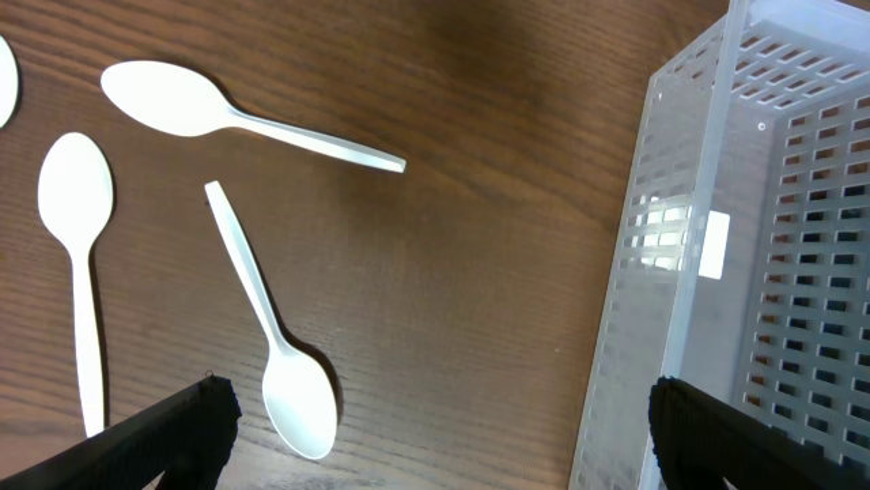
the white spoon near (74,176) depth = 24.7 cm
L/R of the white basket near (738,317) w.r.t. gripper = right
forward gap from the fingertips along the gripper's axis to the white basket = 18.0 cm
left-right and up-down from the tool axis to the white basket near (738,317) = right 20.9 cm; down 10.5 cm
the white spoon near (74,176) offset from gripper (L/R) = left 20.5 cm
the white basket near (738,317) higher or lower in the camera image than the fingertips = higher
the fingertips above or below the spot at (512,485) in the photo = above
